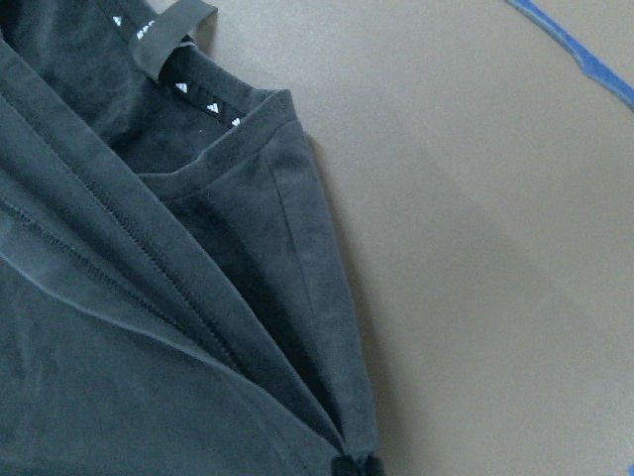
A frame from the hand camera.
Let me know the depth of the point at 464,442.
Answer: 0.208 m.
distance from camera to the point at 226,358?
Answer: 0.194 m.
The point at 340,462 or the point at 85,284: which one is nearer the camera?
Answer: The point at 340,462.
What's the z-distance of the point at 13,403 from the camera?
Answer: 0.220 m.
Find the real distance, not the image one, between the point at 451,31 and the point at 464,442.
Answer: 0.194 m.
